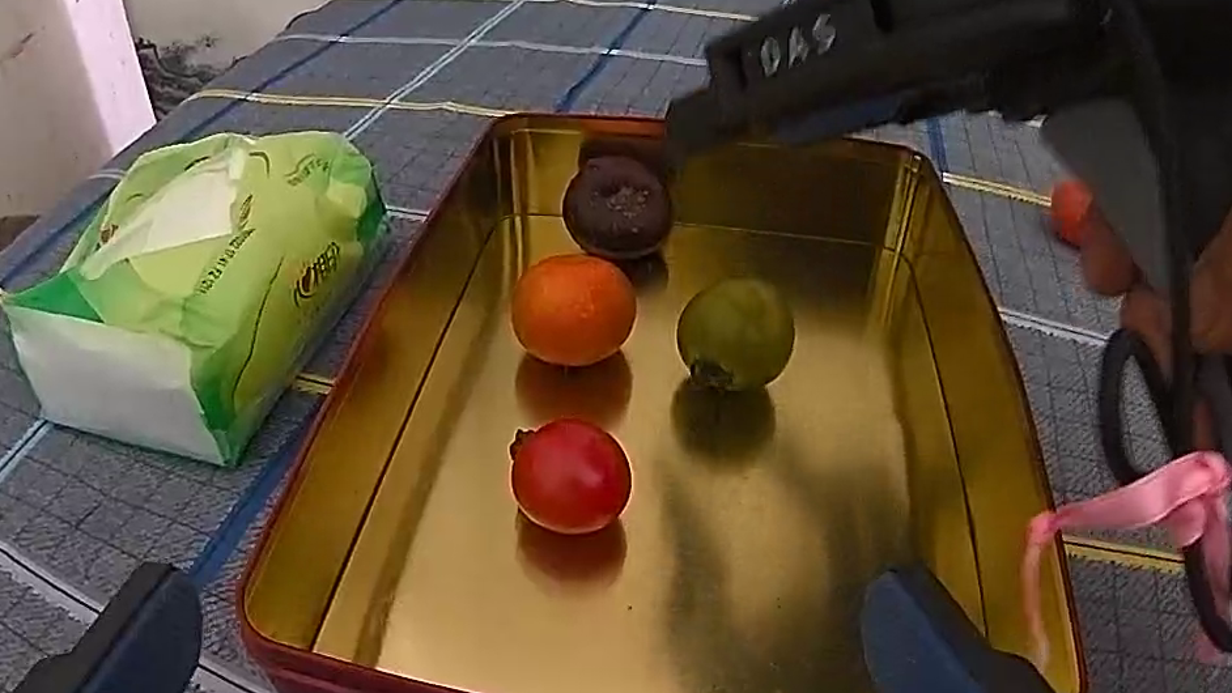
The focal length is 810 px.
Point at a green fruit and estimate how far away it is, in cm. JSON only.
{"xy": [734, 334], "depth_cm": 23.4}
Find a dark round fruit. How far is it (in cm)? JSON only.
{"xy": [620, 204], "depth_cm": 29.9}
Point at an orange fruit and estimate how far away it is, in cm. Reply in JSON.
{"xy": [572, 307], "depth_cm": 24.6}
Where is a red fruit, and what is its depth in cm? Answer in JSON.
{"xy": [569, 476], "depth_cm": 20.1}
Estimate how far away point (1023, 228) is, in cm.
32.5
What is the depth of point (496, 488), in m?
0.23
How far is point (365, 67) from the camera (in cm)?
50.0
